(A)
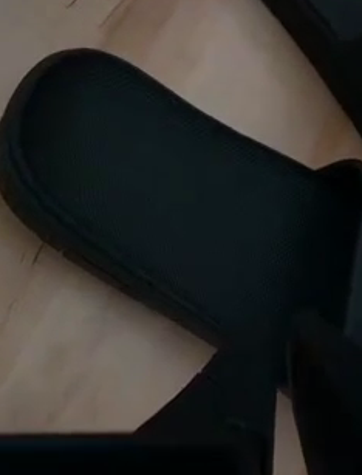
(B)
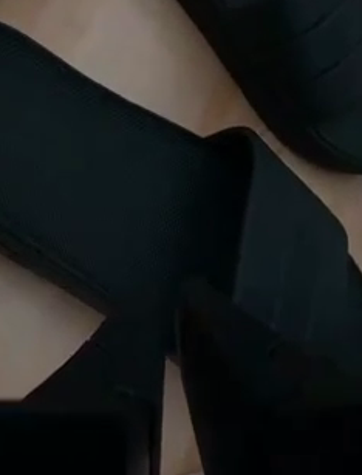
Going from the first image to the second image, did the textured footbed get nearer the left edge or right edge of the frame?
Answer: Left edge.
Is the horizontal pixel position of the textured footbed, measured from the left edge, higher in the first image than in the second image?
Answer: Yes.
